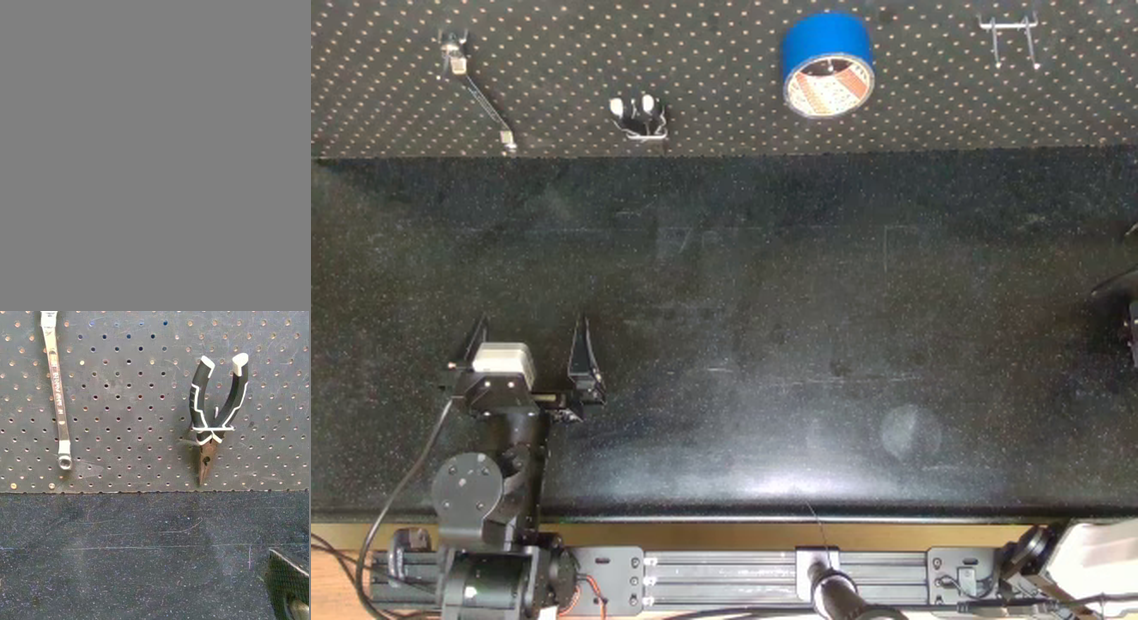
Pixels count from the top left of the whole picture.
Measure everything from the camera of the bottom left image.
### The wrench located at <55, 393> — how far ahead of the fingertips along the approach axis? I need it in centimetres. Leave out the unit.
23.9

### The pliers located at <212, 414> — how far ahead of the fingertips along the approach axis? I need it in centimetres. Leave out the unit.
26.2

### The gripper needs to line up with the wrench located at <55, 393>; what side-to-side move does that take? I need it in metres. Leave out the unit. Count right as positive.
-0.093

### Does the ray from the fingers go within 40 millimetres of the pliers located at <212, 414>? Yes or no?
No.

